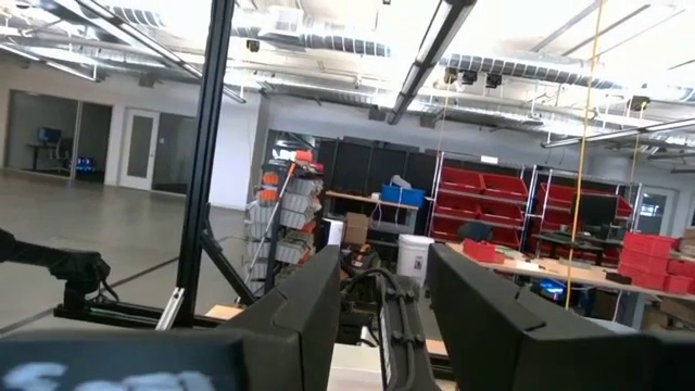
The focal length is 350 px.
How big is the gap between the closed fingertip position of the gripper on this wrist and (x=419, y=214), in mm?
3774

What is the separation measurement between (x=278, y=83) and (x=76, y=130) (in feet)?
8.958

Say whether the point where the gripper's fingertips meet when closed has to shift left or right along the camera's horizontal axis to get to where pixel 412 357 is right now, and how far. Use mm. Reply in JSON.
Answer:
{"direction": "right", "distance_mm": 49}

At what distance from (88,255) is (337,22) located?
11.047ft

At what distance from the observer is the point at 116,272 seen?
2.803m

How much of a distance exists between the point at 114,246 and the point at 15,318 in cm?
122.6

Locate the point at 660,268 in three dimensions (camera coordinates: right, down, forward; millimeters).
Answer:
(1982, 459, 2197)

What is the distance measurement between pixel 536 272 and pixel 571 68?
2.282 meters

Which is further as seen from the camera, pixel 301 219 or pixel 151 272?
pixel 151 272

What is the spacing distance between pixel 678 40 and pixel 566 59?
2.765ft

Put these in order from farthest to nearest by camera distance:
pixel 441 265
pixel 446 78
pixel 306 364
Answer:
pixel 446 78, pixel 441 265, pixel 306 364

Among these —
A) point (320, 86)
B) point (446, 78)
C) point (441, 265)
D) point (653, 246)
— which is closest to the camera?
point (441, 265)

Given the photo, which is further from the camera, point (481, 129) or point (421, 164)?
point (481, 129)

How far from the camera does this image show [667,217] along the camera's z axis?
434.9 cm

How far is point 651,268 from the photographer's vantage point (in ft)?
7.260

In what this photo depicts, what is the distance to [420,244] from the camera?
11.485 ft

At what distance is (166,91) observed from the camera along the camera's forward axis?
14.988ft

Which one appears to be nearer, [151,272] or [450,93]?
[151,272]

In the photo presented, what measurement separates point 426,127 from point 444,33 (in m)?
2.377

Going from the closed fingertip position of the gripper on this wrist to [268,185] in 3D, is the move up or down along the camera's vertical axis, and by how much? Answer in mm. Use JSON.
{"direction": "up", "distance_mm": 100}

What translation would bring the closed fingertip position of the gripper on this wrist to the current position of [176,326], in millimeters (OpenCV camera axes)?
(-356, 243, 590)

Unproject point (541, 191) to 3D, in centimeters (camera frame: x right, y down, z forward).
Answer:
(205.3, -5.0, 370.2)

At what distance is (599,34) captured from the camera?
10.298ft

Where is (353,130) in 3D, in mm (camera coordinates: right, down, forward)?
(70, -865, 4631)

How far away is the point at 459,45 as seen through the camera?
11.248 ft

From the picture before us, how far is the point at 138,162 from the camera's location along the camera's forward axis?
4631mm

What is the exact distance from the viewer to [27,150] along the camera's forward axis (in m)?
4.503
